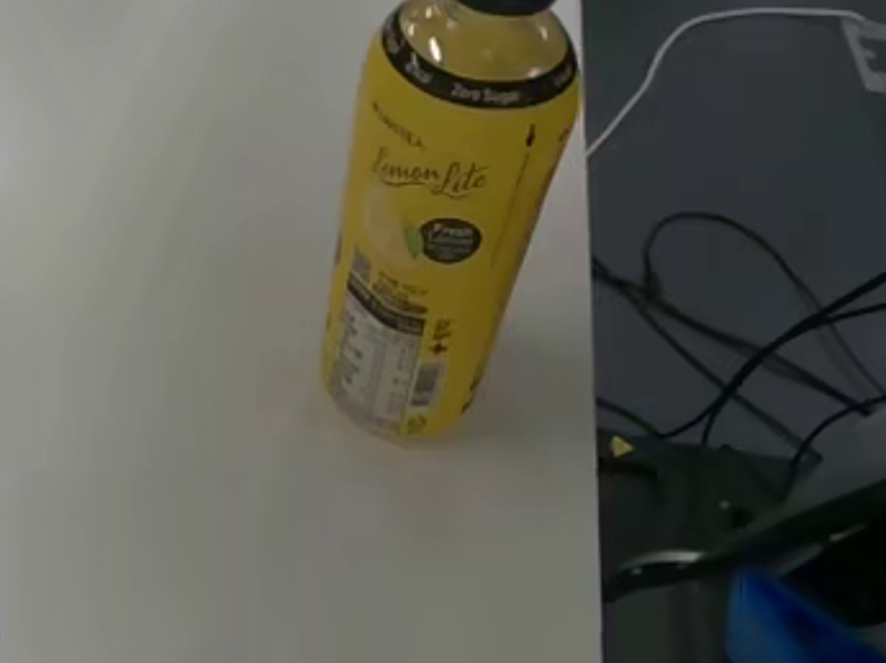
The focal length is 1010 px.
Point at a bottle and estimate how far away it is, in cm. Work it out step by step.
Position in the image: (460, 124)
Edges: (355, 119), (545, 188)
Apparent span = √((545 − 355)² + (188 − 119)²) = 202 px
Physical span ≈ 5.8 cm
Distance from the camera = focal length × physical span ÷ apparent span = 1010 × 5.8 ÷ 202 = 29.0 cm
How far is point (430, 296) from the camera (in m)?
0.316
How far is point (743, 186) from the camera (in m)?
1.619
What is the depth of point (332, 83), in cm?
51.8
